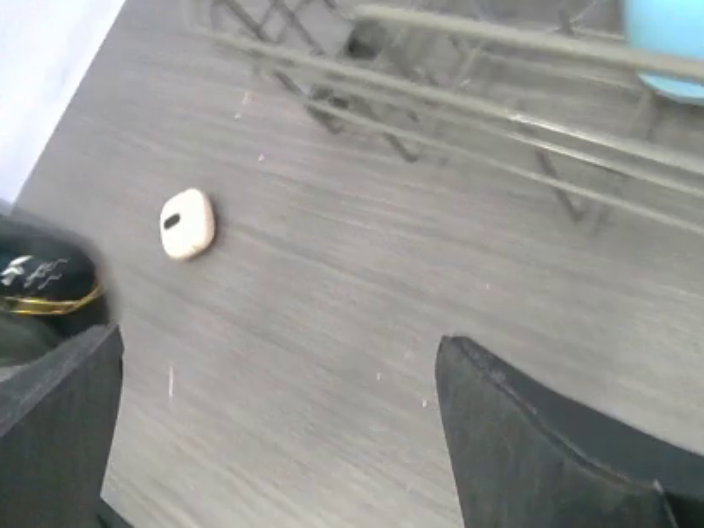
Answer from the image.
The depth of the surface at (345, 482) is 40.4 cm.
In this image, the depth of the surface at (470, 466) is roughly 12.5 cm.
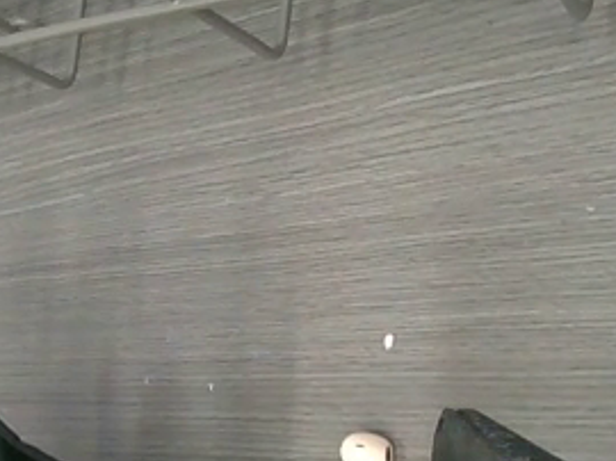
The depth of the surface at (290, 457) is 33.9 cm.
In this image, the depth of the surface at (44, 110) is roughly 44.8 cm.
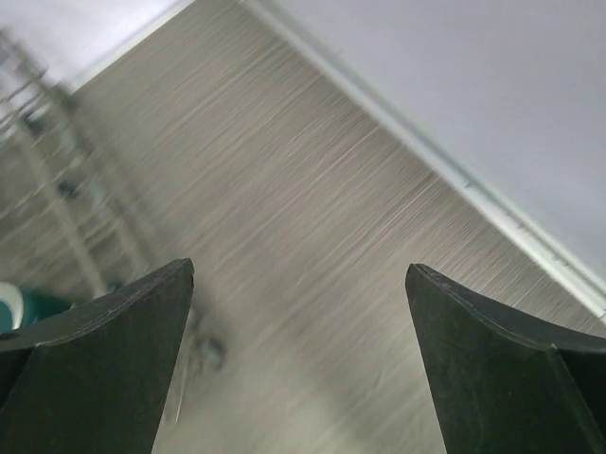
The depth of the surface at (282, 253) is 38.9 cm.
In this image, the depth of the surface at (581, 184) is roughly 29.9 cm.
